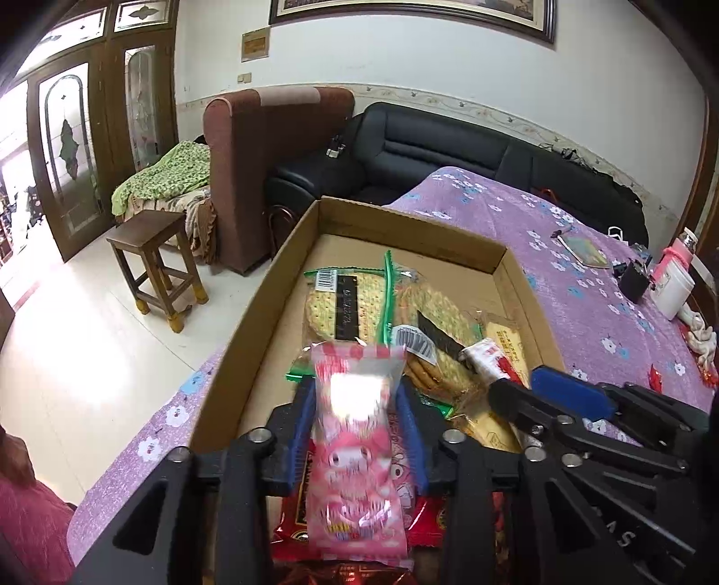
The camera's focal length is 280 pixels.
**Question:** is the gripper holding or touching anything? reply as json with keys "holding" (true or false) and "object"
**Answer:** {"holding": true, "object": "pink snack packet"}

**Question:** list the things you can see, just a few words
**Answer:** cardboard box, snack packets, gripper, purple floral cloth, black sofa, wooden stool, pink-topped bottle, doors

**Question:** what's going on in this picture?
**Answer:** a black gripper is over an open box of packaged snacks on a purple flowery cloth, in a living room with a black leather sofa and a wooden stool.

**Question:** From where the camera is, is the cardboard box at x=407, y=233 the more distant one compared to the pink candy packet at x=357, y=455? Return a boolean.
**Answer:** true

